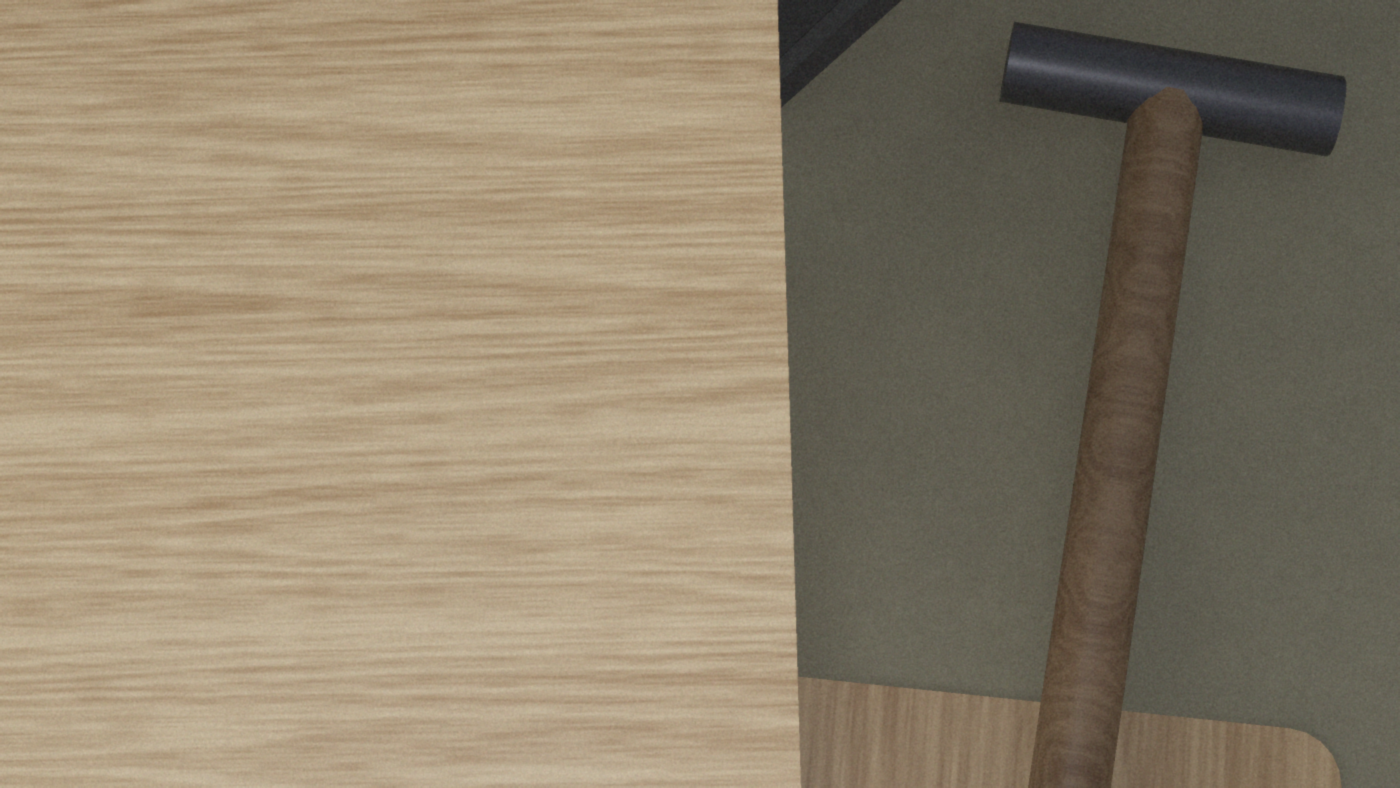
What distance is the hammer at pixel [1136, 333] from the camera at in millimeters? -> 763 mm
depth from camera for the spot at [190, 419]
Measure in millimeters. -> 439 mm
Looking at this photo, what's the depth of the spot at [517, 439] in millimeters? -> 437 mm
What's the camera's distance to the spot at [1171, 59] in millimeters? -> 790 mm
Can you tell how far the spot at [274, 745] is from the camera in millimeters? -> 421 mm
